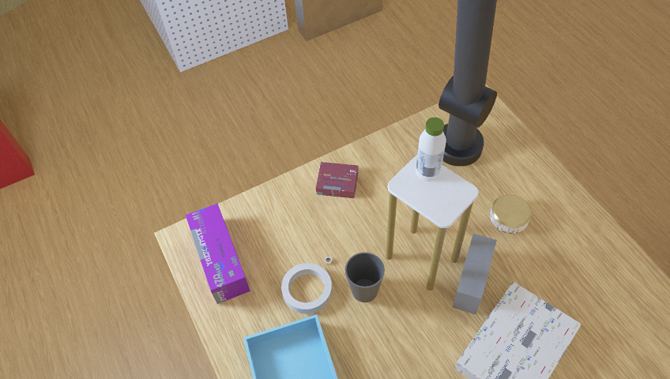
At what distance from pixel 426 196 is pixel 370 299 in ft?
0.949

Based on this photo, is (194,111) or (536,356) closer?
(536,356)

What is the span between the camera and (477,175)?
4.771 ft

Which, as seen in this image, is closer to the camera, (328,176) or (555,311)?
(555,311)

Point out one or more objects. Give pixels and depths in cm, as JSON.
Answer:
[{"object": "cup", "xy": [364, 275], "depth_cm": 130.4}, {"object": "box", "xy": [336, 180], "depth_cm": 142.8}, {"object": "bottle", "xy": [430, 150], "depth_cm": 104.8}]

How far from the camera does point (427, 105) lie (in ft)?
9.112

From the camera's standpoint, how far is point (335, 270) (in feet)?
4.371

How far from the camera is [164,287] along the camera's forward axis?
2331 millimetres

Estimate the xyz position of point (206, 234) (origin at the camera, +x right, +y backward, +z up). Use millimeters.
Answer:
(-272, -1315, -96)

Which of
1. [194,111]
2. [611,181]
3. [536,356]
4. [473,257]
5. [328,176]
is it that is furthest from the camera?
[194,111]

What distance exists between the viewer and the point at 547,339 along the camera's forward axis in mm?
1191

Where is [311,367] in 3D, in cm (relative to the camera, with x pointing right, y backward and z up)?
(-4.6, -121.4, -34.8)

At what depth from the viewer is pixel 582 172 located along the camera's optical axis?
8.341ft

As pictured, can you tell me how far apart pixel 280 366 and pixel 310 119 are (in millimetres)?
1676

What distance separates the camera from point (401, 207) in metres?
1.414

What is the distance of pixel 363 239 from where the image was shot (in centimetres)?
137.1

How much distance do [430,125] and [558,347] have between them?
51.1 centimetres

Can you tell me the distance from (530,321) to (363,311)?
331 millimetres
